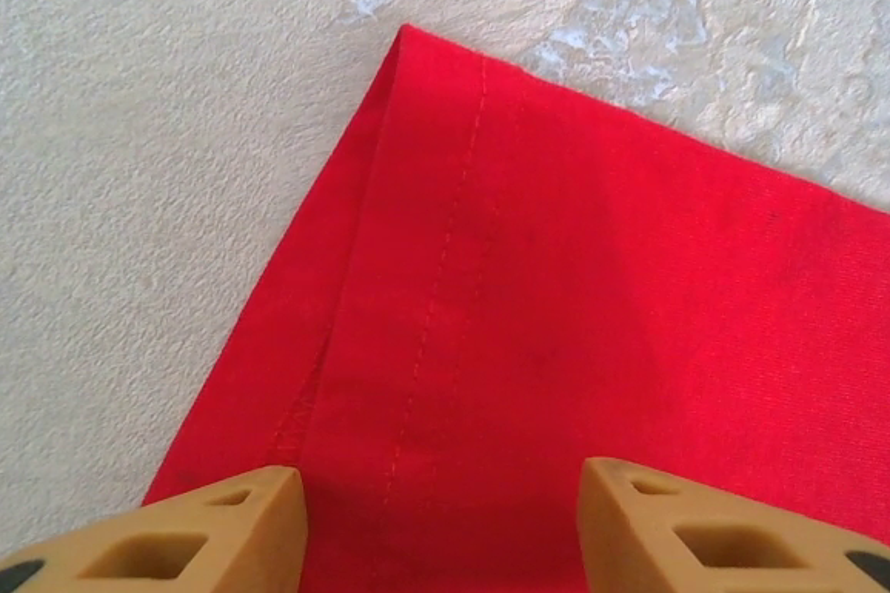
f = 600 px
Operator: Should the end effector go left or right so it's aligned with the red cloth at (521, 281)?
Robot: right
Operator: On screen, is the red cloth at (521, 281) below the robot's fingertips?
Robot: no
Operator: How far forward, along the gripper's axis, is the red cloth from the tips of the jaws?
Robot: approximately 19 millimeters
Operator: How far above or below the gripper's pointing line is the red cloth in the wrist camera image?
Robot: 26 millimeters up
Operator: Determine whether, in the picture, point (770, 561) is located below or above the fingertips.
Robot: below
